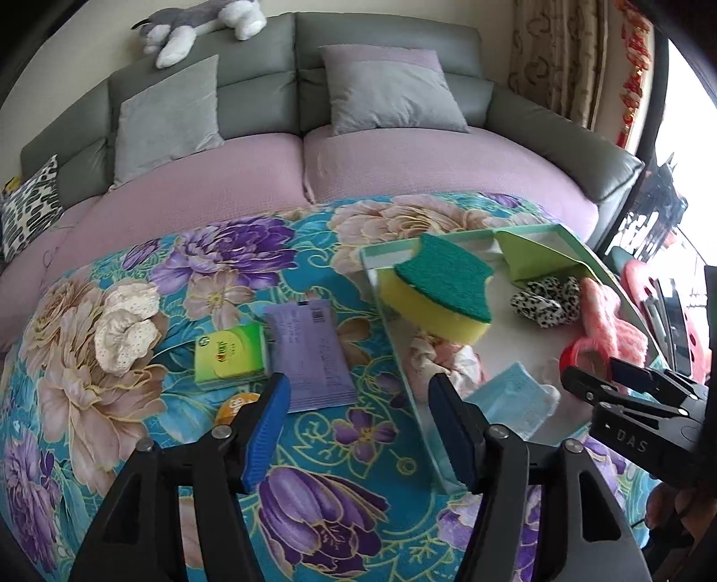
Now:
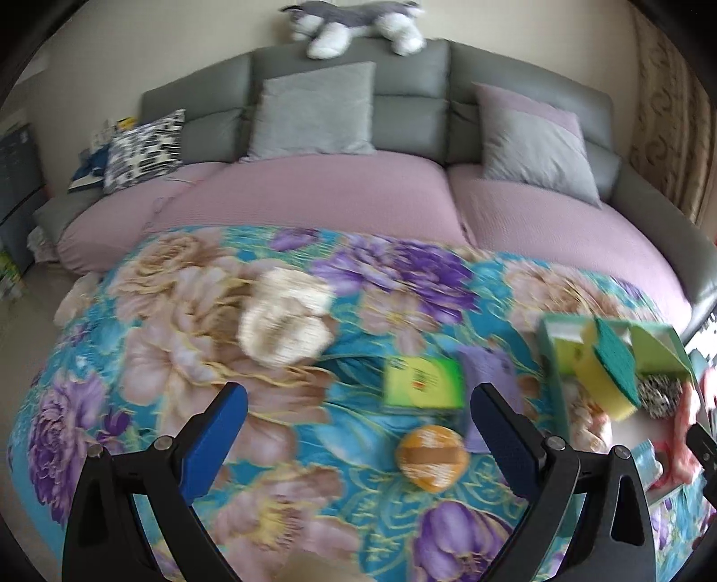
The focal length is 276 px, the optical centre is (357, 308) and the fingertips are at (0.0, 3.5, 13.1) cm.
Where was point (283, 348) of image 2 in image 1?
[121, 355]
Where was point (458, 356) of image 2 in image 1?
[266, 317]
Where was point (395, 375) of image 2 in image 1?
[200, 353]
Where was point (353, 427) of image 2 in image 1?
[183, 410]
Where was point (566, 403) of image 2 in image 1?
[399, 337]
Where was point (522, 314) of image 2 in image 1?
[348, 255]
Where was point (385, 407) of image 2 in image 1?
[198, 385]
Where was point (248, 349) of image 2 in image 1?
[104, 365]
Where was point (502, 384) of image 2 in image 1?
[310, 334]
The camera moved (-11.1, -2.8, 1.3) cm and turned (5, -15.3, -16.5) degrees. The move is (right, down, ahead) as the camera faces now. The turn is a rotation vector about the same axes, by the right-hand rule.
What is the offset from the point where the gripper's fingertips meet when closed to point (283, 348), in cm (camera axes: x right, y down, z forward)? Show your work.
In image 1: (121, 355)
Lens distortion: too large to triangulate
Depth by eye ≈ 22.3 cm
Right of the camera = (x − centre x) × depth / focal length = (283 − 357) × 22.3 / 276 = -6.0 cm
Down from the camera = (y − centre y) × depth / focal length = (348 − 308) × 22.3 / 276 = 3.2 cm
Offset = (right, down, depth) − fingertips = (-6.0, 3.2, 22.3) − (0.0, 3.5, 13.1) = (-6.0, -0.3, 9.2) cm
Between the fingers? no
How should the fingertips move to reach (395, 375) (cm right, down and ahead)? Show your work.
In image 1: (200, 353)
Lens distortion: too large to triangulate
Depth by eye ≈ 21.4 cm
Right of the camera ≈ 3.1 cm
Down from the camera ≈ 5.4 cm
Offset = (right, down, depth) − fingertips = (3.1, 5.4, 21.4) − (0.0, 3.5, 13.1) = (3.1, 1.9, 8.3) cm
Between the fingers? no
